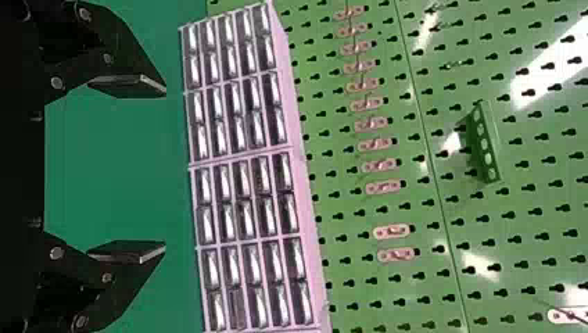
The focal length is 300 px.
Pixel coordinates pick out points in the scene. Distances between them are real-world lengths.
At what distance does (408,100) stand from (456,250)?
345 millimetres

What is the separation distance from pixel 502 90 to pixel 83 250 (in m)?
0.816

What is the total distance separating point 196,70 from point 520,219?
74.8 cm

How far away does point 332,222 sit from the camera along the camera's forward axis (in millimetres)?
692

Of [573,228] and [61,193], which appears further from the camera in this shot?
[573,228]

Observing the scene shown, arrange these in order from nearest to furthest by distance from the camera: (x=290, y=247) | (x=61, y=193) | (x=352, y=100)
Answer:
(x=61, y=193)
(x=290, y=247)
(x=352, y=100)

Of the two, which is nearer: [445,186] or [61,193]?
[61,193]

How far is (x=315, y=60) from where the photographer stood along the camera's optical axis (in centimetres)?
77.8

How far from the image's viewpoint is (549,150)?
0.612 metres

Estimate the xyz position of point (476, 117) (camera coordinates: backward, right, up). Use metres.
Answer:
(-0.618, 0.376, 0.108)

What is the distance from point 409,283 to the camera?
636 mm

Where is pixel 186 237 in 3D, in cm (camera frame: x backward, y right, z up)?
(-57.2, -20.8, -13.2)

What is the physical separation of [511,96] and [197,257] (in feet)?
2.436

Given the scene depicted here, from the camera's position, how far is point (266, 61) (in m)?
0.616

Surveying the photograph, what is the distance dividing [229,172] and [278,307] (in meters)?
0.270

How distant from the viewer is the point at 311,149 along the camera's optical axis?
2.389 ft

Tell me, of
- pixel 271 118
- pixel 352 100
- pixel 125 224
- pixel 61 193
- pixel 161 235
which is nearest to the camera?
pixel 61 193

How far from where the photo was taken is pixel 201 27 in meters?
0.663

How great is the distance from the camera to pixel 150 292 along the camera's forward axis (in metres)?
0.457

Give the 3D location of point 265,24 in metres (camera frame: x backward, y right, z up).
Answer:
(-0.619, -0.062, 0.301)

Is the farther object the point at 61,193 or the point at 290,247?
the point at 290,247

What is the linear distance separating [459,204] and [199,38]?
2.205 ft

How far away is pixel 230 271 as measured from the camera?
1.861ft
